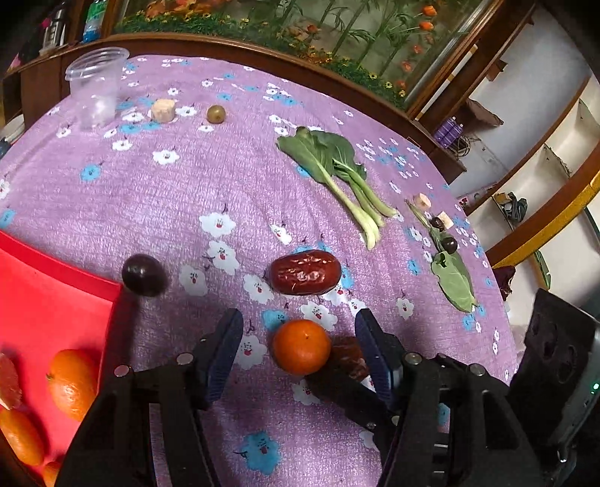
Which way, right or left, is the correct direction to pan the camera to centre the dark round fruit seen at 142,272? left
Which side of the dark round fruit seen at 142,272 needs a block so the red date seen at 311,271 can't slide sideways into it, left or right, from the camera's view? right
